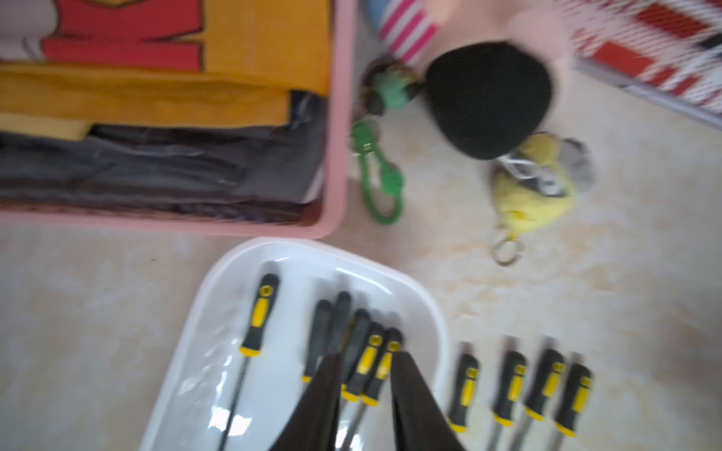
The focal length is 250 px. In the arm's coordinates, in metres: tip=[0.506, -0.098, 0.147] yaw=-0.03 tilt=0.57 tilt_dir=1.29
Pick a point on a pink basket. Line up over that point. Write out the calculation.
Pink basket: at (344, 21)
Where the gripper would land: (342, 299)
Gap right in the image ≈ -0.003 m
Gap up in the image ≈ 0.167 m
Image right, in the arm's axes = (cos(yaw), sin(yaw)) = (cos(-0.03), sin(-0.03)) = (1.000, -0.030)
Image up, in the arm's axes = (-sin(yaw), cos(yaw)) = (0.030, 1.000)
Move = gap right × image right + gap up × image up = -0.003 × (1.000, -0.030) + 0.167 × (0.030, 1.000) = (0.002, 0.167) m
New position = tip + move = (0.506, -0.098) + (0.002, 0.167) = (0.508, 0.069) m
Length of the move = √(0.002² + 0.167²) = 0.167 m
Lined up before the move (within 0.02 m)? 0.167 ≥ 0.02, so no
